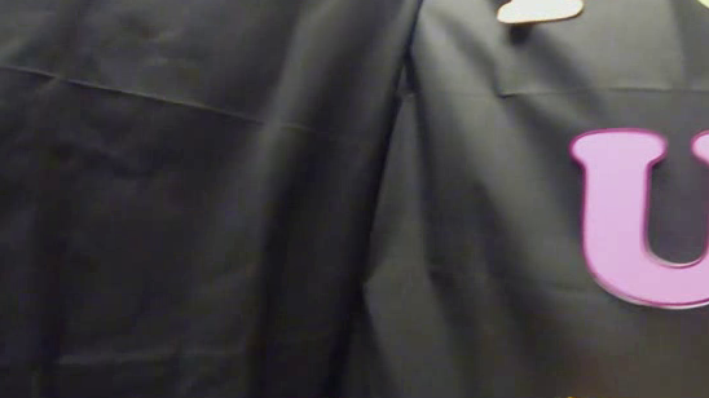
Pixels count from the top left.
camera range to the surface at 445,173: 0.787 meters
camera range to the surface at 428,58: 0.817 meters
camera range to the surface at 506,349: 0.688 meters
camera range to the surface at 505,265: 0.698 meters
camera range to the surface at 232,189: 0.568 meters
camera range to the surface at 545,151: 0.654 meters
